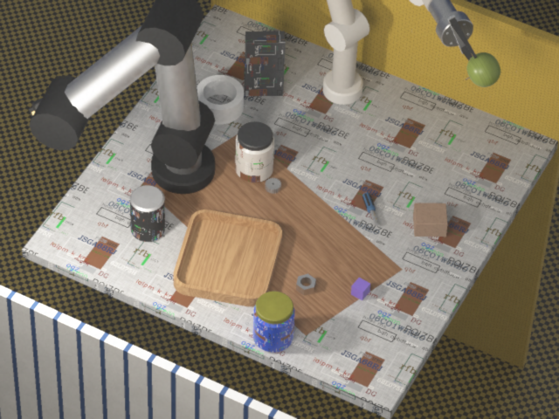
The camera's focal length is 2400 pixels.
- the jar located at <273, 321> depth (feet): 16
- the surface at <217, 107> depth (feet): 18
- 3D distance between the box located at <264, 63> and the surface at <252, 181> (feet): 1
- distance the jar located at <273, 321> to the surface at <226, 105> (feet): 2
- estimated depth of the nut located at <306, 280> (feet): 17
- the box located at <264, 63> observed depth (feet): 18
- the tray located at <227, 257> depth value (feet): 17
